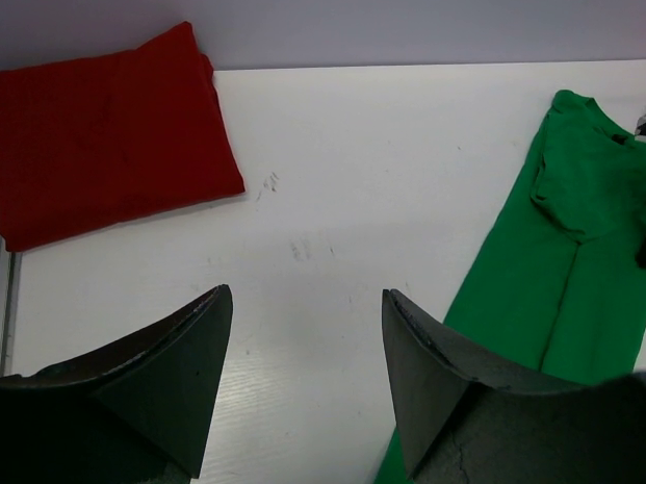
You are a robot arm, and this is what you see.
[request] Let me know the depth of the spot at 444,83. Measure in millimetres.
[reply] 558 mm.
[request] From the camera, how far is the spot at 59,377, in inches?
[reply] 2.6 in.
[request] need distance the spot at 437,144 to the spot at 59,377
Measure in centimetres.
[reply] 50.4 cm.
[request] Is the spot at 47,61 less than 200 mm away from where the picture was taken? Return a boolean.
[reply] False
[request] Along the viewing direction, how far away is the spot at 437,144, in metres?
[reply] 0.512 m.
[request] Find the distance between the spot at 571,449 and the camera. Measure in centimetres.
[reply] 4.3 cm.
